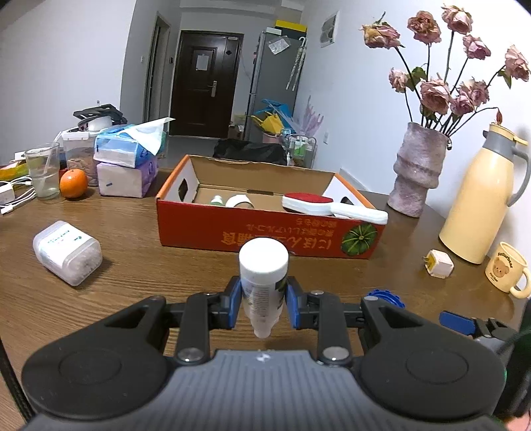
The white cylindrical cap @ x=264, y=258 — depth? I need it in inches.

Estimated at 4.7 in.

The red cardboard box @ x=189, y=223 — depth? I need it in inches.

Estimated at 12.2 in.

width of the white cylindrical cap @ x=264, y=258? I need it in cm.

2.3 cm

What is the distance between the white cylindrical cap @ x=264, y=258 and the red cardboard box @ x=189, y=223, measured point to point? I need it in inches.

I get 8.4 in.

